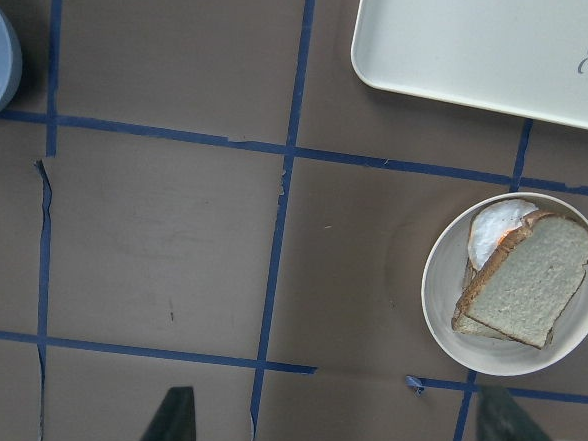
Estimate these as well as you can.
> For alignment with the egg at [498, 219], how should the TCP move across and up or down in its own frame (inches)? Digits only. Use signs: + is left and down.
[-8, -1]
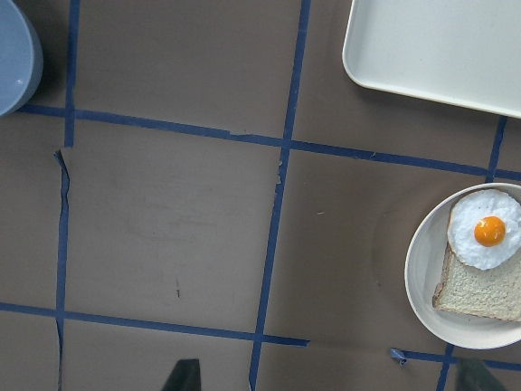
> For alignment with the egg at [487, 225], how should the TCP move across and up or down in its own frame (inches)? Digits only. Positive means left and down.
[-8, -1]
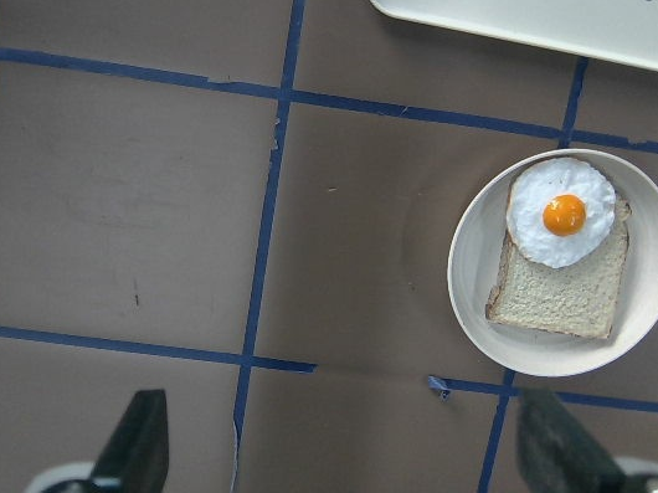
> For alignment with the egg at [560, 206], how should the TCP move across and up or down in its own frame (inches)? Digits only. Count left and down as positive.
[-8, -1]
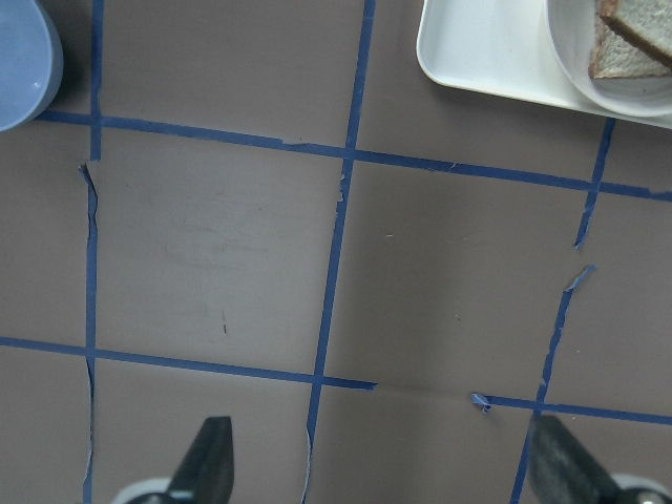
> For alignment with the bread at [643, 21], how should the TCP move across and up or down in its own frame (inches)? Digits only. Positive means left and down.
[-9, -9]
